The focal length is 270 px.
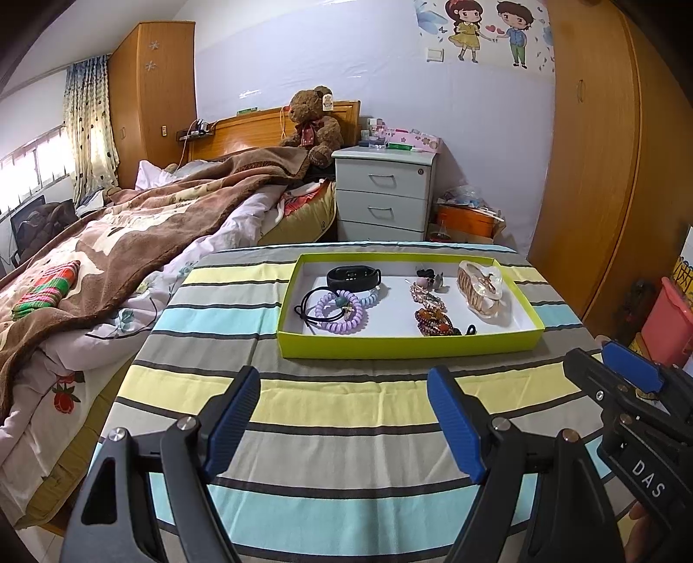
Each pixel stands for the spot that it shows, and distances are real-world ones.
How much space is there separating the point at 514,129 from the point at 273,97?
4.782 feet

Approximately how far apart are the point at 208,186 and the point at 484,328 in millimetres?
1146

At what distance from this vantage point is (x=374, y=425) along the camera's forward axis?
191 millimetres

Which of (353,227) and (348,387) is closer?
(348,387)

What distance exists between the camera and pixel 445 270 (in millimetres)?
350

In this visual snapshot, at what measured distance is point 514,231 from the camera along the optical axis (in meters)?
1.242

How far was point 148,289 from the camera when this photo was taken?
0.441 m

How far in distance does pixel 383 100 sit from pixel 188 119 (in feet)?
5.195

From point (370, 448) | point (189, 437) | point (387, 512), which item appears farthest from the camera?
point (370, 448)

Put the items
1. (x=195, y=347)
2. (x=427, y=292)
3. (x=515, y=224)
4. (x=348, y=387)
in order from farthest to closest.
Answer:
(x=515, y=224) > (x=427, y=292) > (x=195, y=347) > (x=348, y=387)

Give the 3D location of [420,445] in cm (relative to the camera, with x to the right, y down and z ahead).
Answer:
(6.0, 11.2, 17.5)

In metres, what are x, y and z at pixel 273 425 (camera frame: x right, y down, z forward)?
(-0.055, 0.101, 0.190)

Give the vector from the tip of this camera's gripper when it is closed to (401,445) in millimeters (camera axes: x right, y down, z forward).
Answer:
(45, 77, 45)

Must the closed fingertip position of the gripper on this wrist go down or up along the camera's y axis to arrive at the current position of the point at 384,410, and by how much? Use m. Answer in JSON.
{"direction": "down", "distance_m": 0.057}

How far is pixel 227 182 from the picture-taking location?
37.45 inches

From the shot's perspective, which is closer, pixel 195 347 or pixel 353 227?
pixel 195 347

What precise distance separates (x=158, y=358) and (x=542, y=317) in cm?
47.4

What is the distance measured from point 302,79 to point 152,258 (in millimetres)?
1438

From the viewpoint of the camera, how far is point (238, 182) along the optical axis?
0.926 meters

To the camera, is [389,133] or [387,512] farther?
[389,133]

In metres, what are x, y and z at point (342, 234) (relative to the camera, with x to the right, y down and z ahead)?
(0.002, -0.289, 1.173)

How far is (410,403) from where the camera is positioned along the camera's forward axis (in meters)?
0.206

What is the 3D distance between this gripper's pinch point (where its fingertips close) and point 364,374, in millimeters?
107

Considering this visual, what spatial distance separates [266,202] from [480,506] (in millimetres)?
904

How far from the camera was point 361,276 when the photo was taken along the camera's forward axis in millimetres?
307

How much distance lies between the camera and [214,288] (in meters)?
0.343

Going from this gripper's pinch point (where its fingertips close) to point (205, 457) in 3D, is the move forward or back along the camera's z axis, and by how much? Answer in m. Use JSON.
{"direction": "back", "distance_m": 0.072}
